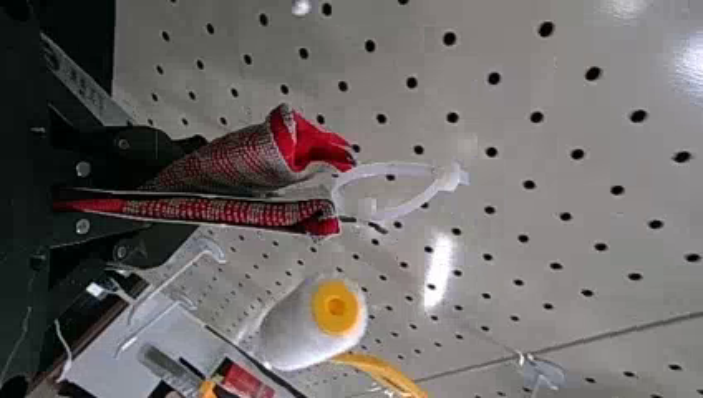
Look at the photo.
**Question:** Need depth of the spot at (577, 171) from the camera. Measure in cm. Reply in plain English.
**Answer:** The range from the camera to the spot at (577, 171) is 18.4 centimetres.

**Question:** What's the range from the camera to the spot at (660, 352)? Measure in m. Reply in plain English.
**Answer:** Seen from the camera, the spot at (660, 352) lies at a depth of 0.233 metres.

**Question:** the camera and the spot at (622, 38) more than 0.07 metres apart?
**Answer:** yes

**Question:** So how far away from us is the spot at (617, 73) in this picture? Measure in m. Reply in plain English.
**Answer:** Relative to the camera, the spot at (617, 73) sits at a depth of 0.153 metres.

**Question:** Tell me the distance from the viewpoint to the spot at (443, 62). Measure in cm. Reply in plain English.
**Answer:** Seen from the camera, the spot at (443, 62) lies at a depth of 17.8 centimetres.

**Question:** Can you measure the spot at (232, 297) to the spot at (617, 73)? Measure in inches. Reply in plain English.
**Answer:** The distance from the spot at (232, 297) to the spot at (617, 73) is 16.7 inches.

